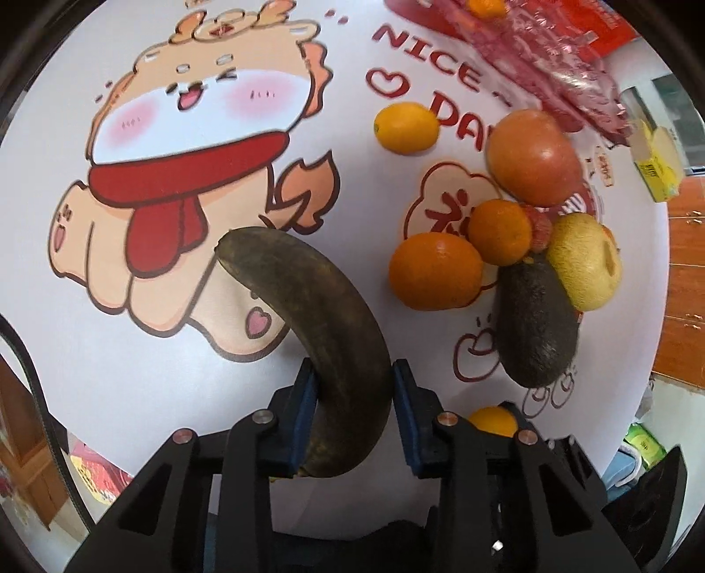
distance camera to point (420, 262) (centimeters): 11.5
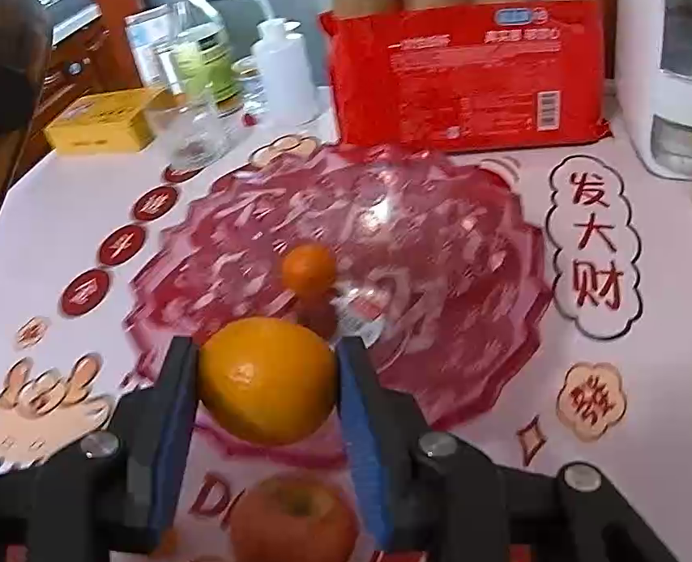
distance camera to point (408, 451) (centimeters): 8.6
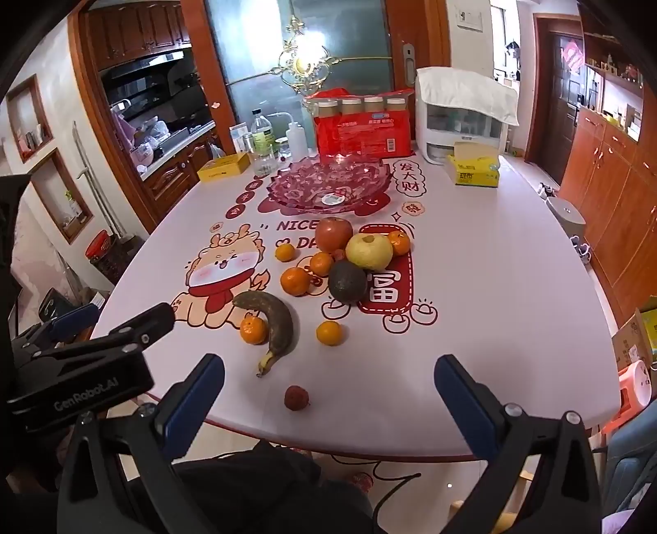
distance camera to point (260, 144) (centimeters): 74.7
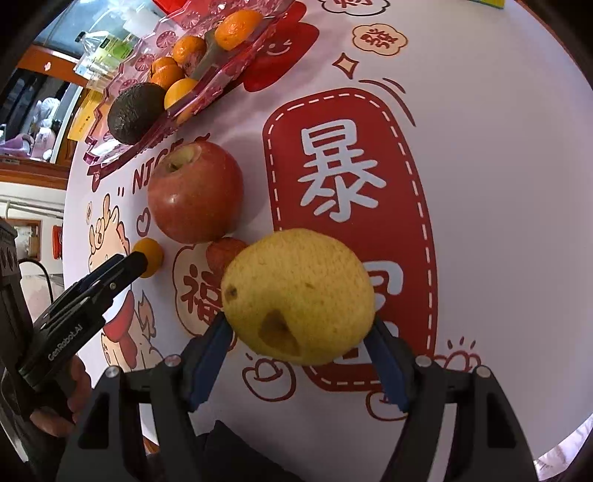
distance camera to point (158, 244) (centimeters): 17.6
